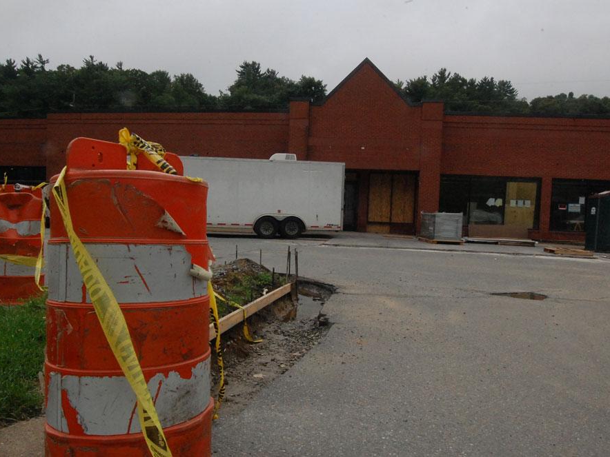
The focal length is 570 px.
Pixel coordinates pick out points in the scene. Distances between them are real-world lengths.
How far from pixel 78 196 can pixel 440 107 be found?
27469 millimetres

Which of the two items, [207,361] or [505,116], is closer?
[207,361]

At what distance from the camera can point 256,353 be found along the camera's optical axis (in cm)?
654

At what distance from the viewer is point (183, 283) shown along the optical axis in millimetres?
2748

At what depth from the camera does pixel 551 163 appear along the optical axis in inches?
1127

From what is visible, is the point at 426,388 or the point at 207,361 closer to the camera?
the point at 207,361

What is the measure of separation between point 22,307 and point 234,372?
10.2 ft

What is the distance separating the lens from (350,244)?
21.2m

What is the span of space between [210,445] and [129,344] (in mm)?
766

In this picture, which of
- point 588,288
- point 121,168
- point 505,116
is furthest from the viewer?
point 505,116

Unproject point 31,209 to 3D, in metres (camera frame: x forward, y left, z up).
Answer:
(8.02, 3.89, 0.27)

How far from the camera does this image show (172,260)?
8.89ft

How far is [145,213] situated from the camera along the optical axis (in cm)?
264

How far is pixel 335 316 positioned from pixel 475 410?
11.8ft

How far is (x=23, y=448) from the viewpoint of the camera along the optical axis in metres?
3.60

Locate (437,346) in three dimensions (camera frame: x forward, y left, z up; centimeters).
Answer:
(677, -156, -139)

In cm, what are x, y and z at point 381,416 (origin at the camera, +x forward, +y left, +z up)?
(456, -61, -150)

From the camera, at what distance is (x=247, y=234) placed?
83.5ft

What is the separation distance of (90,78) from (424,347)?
219ft

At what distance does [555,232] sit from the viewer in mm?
28875

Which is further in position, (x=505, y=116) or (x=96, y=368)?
(x=505, y=116)

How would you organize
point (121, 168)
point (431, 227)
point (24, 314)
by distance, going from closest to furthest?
1. point (121, 168)
2. point (24, 314)
3. point (431, 227)

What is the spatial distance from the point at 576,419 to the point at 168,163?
3.83 meters
